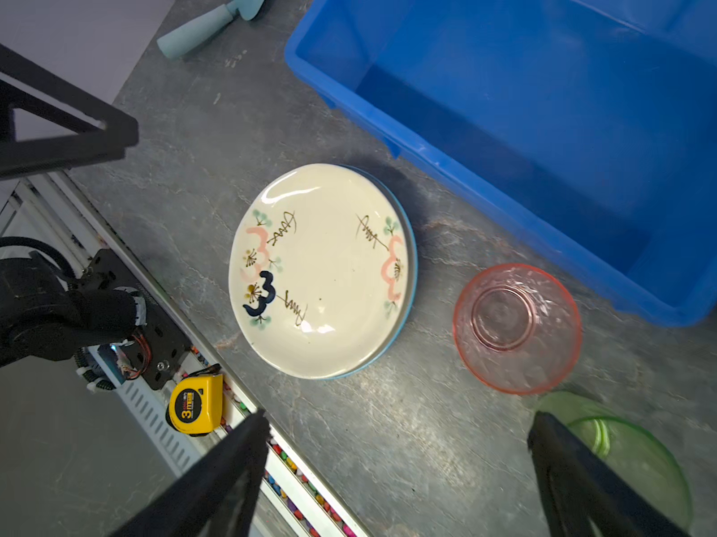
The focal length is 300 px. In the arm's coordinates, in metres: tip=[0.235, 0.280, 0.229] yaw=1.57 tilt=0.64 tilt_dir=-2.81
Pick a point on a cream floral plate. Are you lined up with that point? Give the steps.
Cream floral plate: pixel (323, 260)
Spot straight below the gripper: (446, 341)
Error right in the image: about -0.124 m
Error up in the image: about 0.079 m
Image right, in the arm's axes = (cos(yaw), sin(yaw)) = (cos(1.57), sin(1.57)) = (0.001, 1.000)
Image up, in the arm's axes = (-sin(yaw), cos(yaw)) = (-1.000, 0.001)
Move = error right * image right + error up * image up = -0.124 * (0.001, 1.000) + 0.079 * (-1.000, 0.001) = (-0.079, -0.124) m
Target = tip + move = (0.235, 0.280) + (-0.079, -0.124) = (0.156, 0.156) m
Length of the move = sqrt((-0.079)^2 + (-0.124)^2) = 0.147 m
Lined up (within 0.02 m)? 0.147 >= 0.02, so no
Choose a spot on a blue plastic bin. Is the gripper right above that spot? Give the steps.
Blue plastic bin: pixel (622, 124)
Spot straight below the gripper: (446, 341)
Error right in the image: about 0.169 m
Error up in the image: about 0.191 m
Image right, in the arm's axes = (cos(yaw), sin(yaw)) = (cos(1.57), sin(1.57)) = (0.001, 1.000)
Image up, in the arm's axes = (-sin(yaw), cos(yaw)) = (-1.000, 0.001)
Move = error right * image right + error up * image up = 0.169 * (0.001, 1.000) + 0.191 * (-1.000, 0.001) = (-0.191, 0.169) m
Target = tip + move = (0.235, 0.280) + (-0.191, 0.169) = (0.044, 0.449) m
Length of the move = sqrt((-0.191)^2 + 0.169^2) = 0.255 m
Lined up (within 0.02 m)? 0.255 >= 0.02, so no
